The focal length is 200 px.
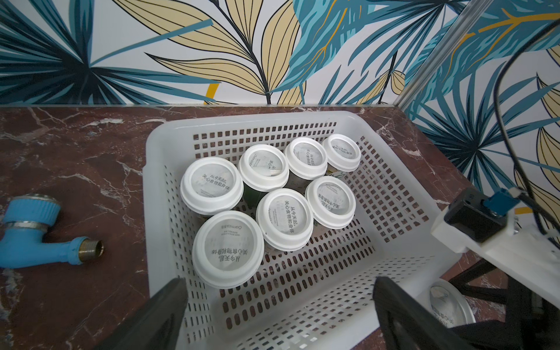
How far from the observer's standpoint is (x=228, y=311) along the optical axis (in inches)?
9.10

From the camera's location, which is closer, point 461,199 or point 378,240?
point 461,199

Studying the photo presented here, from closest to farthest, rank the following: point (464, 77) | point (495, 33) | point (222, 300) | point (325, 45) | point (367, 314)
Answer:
point (367, 314)
point (222, 300)
point (325, 45)
point (495, 33)
point (464, 77)

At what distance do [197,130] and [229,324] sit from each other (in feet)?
0.73

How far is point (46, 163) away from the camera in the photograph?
0.910ft

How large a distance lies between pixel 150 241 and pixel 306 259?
207mm

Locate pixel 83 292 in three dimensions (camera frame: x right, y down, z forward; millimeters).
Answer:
(-212, 120, 211)

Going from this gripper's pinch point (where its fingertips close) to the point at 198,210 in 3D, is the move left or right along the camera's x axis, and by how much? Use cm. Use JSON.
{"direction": "left", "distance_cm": 8.8}

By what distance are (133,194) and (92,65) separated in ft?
0.77

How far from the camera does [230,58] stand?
413 mm

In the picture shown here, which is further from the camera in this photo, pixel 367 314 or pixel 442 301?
pixel 442 301

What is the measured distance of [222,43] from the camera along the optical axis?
0.39 metres

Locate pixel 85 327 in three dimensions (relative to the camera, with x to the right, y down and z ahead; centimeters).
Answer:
(-19.6, 14.5, 19.7)

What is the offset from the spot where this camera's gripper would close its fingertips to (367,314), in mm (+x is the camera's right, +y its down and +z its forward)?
(79, 69, 82)

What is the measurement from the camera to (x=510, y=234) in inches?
6.11

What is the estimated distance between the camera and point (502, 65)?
0.51 m

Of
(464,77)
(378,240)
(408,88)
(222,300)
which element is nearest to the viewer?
(222,300)

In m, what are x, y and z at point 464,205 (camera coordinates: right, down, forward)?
(0.163, 0.026, 0.173)

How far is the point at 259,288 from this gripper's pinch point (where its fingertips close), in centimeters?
18.2

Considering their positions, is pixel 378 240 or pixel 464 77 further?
pixel 464 77

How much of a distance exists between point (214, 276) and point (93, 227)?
0.629 feet

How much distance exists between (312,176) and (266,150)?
7.7 centimetres

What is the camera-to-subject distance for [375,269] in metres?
0.28

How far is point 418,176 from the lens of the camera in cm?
49.5

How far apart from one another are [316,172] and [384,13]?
0.45 metres

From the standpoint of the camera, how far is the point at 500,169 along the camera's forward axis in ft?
1.76

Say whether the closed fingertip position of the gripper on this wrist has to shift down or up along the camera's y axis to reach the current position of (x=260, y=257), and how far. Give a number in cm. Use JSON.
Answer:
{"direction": "down", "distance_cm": 3.0}
